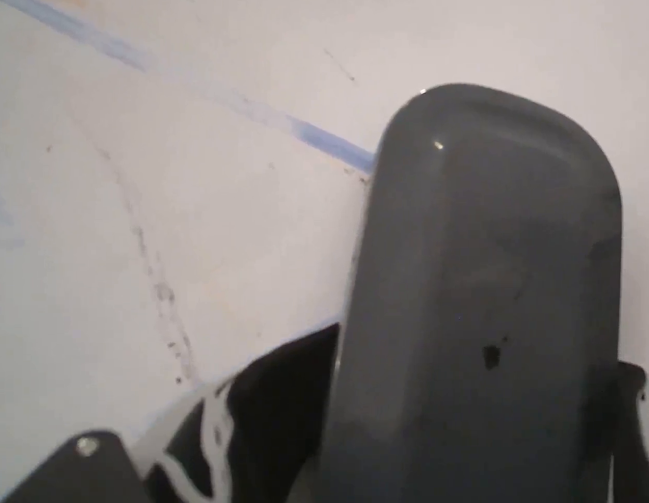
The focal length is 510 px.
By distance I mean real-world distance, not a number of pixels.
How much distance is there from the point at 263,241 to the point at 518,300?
55 millimetres

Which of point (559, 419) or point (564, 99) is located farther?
point (564, 99)

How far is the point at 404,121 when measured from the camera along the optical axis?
98 mm

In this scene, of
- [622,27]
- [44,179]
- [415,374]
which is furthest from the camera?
[622,27]

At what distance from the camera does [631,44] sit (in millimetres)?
136

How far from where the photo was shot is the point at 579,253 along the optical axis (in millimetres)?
94

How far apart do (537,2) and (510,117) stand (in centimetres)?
6.3

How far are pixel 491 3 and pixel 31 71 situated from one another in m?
0.12

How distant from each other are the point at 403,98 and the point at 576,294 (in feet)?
0.21

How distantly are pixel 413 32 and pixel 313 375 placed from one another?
0.09m

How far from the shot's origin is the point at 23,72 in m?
0.11

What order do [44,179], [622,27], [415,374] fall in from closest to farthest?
1. [415,374]
2. [44,179]
3. [622,27]

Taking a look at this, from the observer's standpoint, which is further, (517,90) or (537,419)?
(517,90)

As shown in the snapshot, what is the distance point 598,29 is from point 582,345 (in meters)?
0.10

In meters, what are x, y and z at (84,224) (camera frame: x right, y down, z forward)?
(-0.049, -0.005, 0.108)

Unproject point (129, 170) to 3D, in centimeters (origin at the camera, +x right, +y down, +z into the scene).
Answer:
(-4.1, -1.7, 11.1)

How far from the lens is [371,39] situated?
0.12m

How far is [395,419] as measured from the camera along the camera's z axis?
0.09m

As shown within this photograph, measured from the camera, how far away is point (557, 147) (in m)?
0.10

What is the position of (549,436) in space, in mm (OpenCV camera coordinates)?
(40, 35, 87)

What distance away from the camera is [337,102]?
4.72 inches

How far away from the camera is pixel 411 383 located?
8.6cm

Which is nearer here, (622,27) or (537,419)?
(537,419)
